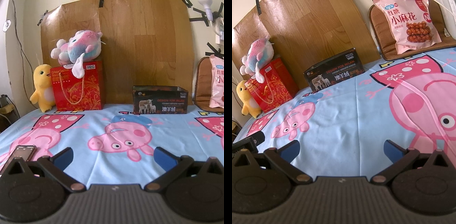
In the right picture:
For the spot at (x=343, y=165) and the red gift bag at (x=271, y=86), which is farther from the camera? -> The red gift bag at (x=271, y=86).
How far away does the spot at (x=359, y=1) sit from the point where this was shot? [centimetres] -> 36.4 cm.
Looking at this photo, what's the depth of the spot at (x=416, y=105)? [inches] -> 7.3 in.
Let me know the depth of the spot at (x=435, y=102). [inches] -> 6.6 in.
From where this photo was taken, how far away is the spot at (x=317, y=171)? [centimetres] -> 17.0 cm.
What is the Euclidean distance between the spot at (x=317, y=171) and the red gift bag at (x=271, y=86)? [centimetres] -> 46.2 cm.
